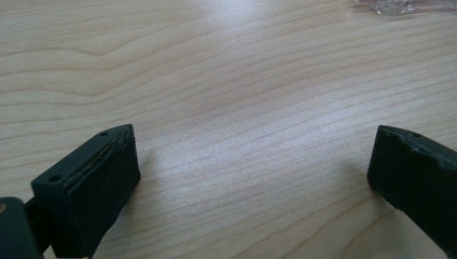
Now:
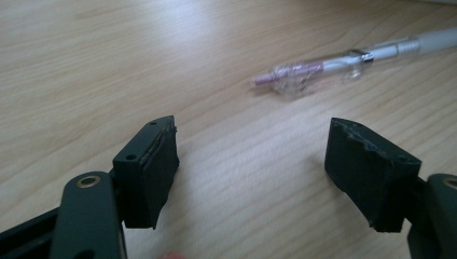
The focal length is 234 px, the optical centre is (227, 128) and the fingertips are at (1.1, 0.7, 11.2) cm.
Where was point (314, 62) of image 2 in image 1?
out of view
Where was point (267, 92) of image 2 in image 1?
[367, 11]
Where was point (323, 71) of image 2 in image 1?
out of view
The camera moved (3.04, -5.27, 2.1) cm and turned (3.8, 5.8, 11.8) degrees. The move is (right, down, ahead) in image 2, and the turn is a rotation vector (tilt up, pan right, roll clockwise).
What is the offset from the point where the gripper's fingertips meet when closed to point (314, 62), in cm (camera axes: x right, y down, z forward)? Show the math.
In image 1: out of view, so can't triangulate
Depth by eye ~ 12.1 cm
Right of the camera = (x - centre x) * depth / focal length = (314 - 227) * 12.1 / 234 = 4.5 cm
Down from the camera = (y - centre y) * depth / focal length = (62 - 128) * 12.1 / 234 = -3.4 cm
From the fingertips = (right, down, depth) - fingertips = (4.5, -3.4, 12.1) - (1.1, 0.7, 11.2) = (3.4, -4.1, 0.9) cm
Would the fingertips close on that exact spot? no
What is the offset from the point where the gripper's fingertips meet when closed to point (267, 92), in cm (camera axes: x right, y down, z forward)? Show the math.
In image 1: (367, 11)
Lens distortion: small
Without the rotation = (367, 11) rotated by (-3.8, -5.8, -11.8) degrees = (310, 13)
Shift in y = 13 - 92 = -79 px
Pixels from centre = 13 - 128 = -115 px
Depth = (focal length * move down - pixels from centre * move ahead) / shift = (234 * (-5.27) - (-115) * 2.1) / (-79) = (-1233.18 - (-241.5)) / (-79) = -991.68 / (-79) = 12.6 cm
Right of the camera = (x - centre x) * depth / focal length = (267 - 227) * 12.6 / 234 = 2.2 cm
Down from the camera = (y - centre y) * depth / focal length = (92 - 128) * 12.6 / 234 = -1.9 cm
From the fingertips = (right, down, depth) - fingertips = (2.2, -1.9, 12.6) - (1.1, 0.7, 11.2) = (1.1, -2.6, 1.4) cm
Would the fingertips close on that exact spot? no
